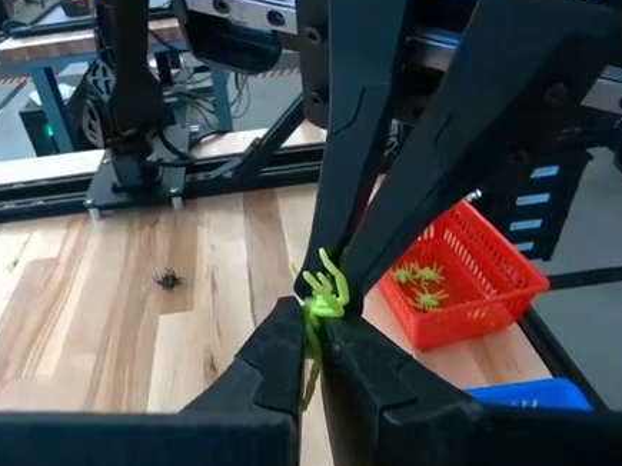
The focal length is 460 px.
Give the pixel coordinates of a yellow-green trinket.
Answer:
(319, 290)

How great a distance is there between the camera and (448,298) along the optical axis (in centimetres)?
43.7

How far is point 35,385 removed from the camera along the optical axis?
371mm

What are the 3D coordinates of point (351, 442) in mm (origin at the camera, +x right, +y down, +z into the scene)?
(6, 33, 73)

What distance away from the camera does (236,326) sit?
0.421m

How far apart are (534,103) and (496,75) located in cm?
1.5

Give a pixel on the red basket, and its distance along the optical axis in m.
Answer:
[495,253], 0.425 m

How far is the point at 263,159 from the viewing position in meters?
0.593

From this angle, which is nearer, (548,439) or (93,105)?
(548,439)

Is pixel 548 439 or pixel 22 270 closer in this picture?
pixel 548 439

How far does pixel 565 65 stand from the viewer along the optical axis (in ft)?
0.354

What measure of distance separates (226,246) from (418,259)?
207mm

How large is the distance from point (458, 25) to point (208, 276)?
1.293 ft

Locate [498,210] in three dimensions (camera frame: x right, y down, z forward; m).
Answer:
(0.262, -0.031, 0.678)

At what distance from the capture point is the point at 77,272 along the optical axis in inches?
19.30

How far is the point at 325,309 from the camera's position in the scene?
0.096 meters

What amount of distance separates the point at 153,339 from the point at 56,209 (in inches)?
11.21

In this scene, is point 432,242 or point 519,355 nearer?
point 519,355

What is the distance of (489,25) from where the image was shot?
0.349ft
